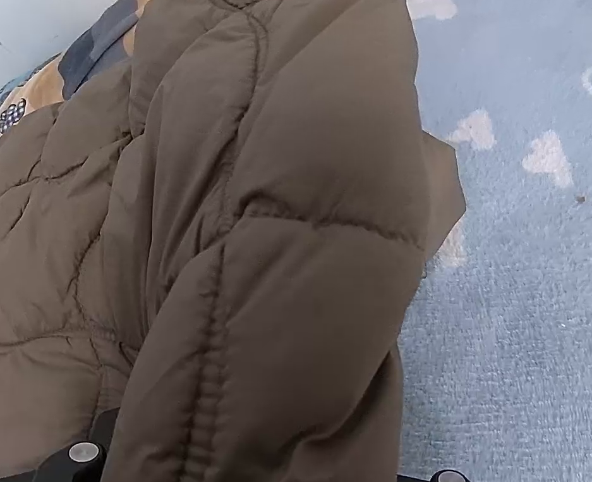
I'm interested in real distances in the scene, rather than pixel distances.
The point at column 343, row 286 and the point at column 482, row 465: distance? 3.7 in
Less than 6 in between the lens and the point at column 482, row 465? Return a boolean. True
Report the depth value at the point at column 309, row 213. 3.2 in
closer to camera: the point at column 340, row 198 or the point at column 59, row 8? The point at column 340, row 198
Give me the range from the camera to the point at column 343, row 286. 2.8 in
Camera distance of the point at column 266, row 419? 2.4 in
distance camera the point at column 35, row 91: 24.8 in
